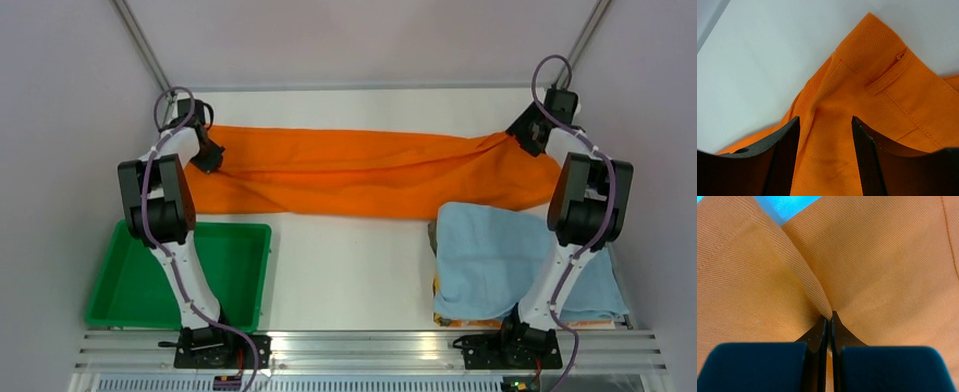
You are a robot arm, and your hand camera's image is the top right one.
Question: How far is the orange cloth @ (828, 163) from the end of the gripper fingers? Round it. Say it as you would aloud.
Answer: seven centimetres

